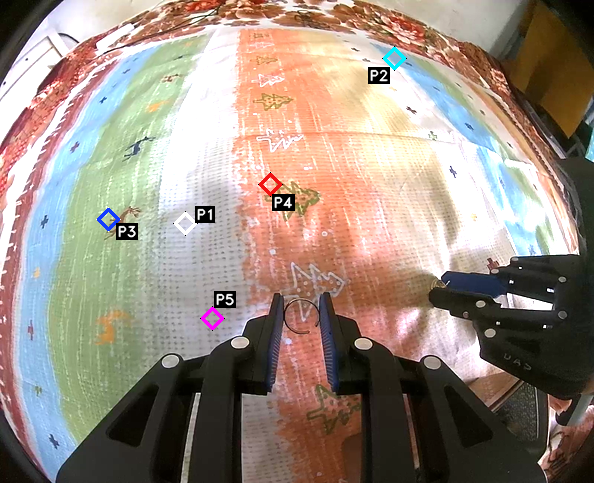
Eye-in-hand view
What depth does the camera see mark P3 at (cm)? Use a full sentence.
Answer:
From the viewpoint of this photo, mark P3 is 13.9 cm away.
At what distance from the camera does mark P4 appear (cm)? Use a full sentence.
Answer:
Relative to the camera, mark P4 sits at a depth of 17.3 cm.
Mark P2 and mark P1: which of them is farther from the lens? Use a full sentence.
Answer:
Between mark P2 and mark P1, the greater distance from the camera belongs to mark P2.
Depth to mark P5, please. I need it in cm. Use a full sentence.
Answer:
The camera sees mark P5 at a depth of 12.7 cm.
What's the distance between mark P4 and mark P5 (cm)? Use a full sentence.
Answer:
Mark P4 and mark P5 are 10.7 cm apart.
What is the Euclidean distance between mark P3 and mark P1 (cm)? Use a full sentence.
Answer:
Between mark P3 and mark P1, the distance is 7.8 cm.
